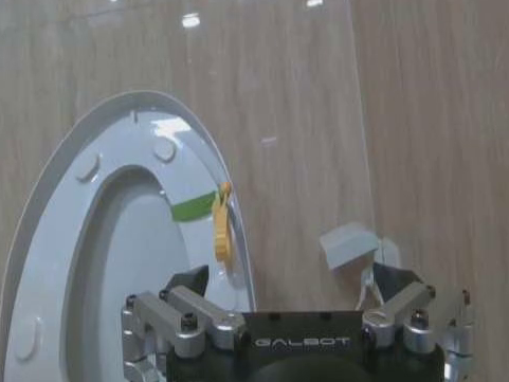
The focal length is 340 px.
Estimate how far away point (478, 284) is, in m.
0.523
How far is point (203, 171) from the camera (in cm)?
55.3
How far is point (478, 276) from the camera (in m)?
0.521
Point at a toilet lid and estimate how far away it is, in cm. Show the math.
Position in the image: (101, 238)
Endpoints: (10, 254), (247, 254)
Size in pixels = 247 - 10 = 237 px
Physical size ≈ 36.9 cm
Distance from the camera = focal length · physical size / size in pixels = 340 · 36.9 / 237 = 52.9 cm
